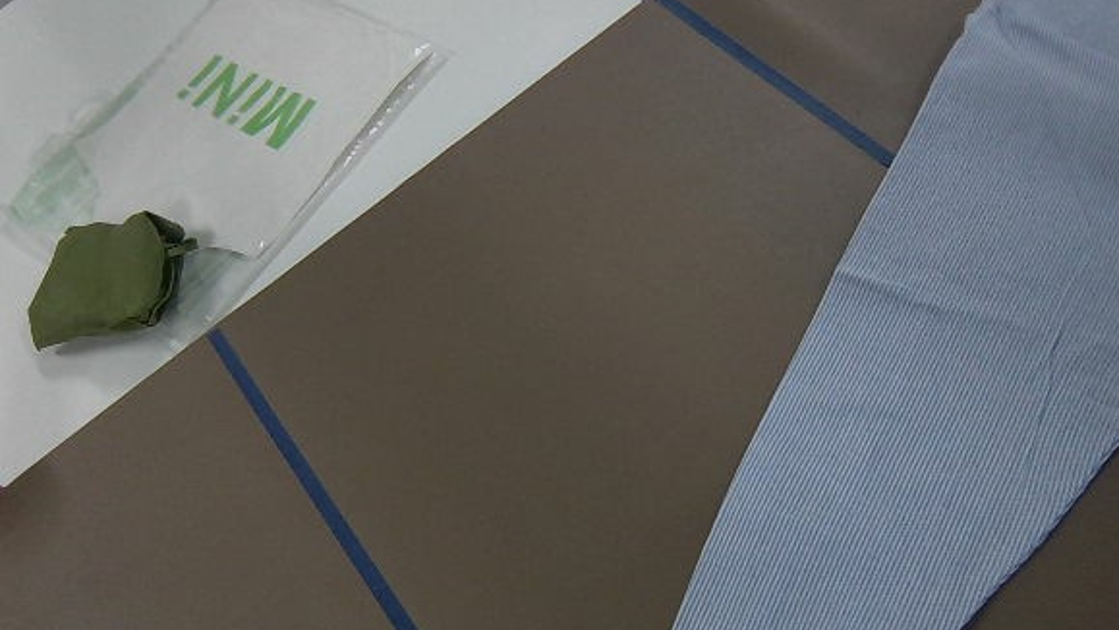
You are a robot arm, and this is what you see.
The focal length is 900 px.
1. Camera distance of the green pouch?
about 74.5 cm
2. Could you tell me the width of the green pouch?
about 12.6 cm
